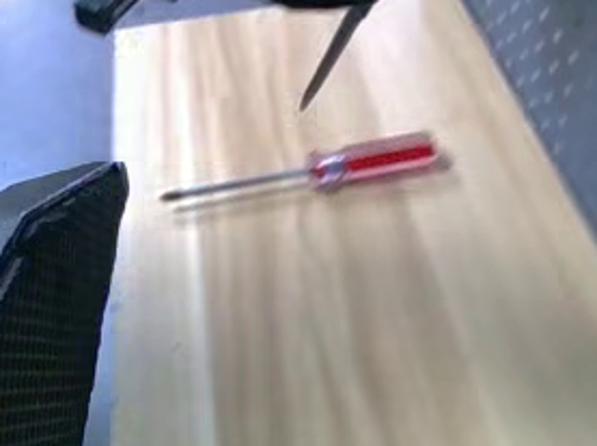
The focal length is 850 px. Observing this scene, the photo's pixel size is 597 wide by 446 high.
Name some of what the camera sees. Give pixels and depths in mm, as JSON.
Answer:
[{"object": "screwdriver", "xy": [320, 171], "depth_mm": 557}]

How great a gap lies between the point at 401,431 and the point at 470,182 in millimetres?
183

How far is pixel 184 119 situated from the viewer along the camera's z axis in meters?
0.620

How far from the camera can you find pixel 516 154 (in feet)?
1.842

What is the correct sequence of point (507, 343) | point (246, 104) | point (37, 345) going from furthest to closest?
point (246, 104), point (507, 343), point (37, 345)

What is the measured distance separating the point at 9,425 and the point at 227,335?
414 millimetres

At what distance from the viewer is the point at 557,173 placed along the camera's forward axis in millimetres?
546

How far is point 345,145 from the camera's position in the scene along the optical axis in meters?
0.583

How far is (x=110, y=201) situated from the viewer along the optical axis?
3.93 inches

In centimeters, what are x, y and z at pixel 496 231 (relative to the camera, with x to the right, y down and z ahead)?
(12.1, 0.4, 51.7)

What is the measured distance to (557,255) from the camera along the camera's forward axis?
1.640ft

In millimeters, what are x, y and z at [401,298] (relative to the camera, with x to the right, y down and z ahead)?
(59, 42, 490)

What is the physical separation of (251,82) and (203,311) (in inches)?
8.41

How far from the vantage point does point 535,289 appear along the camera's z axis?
0.484m

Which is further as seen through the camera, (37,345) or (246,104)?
(246,104)

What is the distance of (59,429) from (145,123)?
1.810 ft

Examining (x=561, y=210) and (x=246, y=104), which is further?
(x=246, y=104)

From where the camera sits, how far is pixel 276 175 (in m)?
0.565
